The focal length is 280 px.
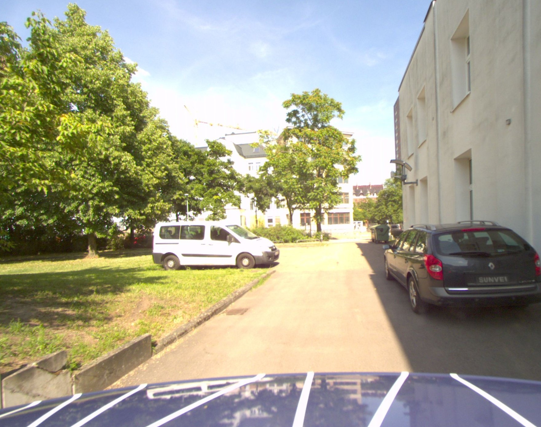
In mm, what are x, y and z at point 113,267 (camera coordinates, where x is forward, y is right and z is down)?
(13864, -7009, 2542)

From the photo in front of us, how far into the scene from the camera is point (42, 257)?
2282 centimetres

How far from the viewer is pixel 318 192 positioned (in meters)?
24.6

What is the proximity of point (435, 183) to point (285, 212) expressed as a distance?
50.7 m

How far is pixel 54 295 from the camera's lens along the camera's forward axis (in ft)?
20.1

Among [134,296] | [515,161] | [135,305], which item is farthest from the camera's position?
[134,296]

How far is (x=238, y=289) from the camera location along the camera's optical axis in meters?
7.30

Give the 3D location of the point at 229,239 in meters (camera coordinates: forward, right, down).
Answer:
(10.55, -1.43, 0.97)

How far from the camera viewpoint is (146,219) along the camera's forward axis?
17555 millimetres

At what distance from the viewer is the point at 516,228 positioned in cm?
443

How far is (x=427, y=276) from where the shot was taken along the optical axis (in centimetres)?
371

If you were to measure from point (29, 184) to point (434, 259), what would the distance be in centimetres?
568

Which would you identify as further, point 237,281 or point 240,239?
point 240,239

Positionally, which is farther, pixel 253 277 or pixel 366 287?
pixel 253 277

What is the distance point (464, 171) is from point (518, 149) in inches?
128

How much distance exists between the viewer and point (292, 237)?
26.1m

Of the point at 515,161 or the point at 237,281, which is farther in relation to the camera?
the point at 237,281

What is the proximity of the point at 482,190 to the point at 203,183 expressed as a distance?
2713 cm

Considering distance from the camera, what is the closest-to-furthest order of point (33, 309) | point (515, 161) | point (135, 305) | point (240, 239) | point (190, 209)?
point (515, 161), point (33, 309), point (135, 305), point (240, 239), point (190, 209)

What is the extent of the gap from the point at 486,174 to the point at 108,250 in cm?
2852

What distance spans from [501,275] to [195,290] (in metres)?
6.44

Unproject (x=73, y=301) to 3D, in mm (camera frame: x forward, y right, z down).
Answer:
(5789, -3656, 1688)

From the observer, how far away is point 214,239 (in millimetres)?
11372
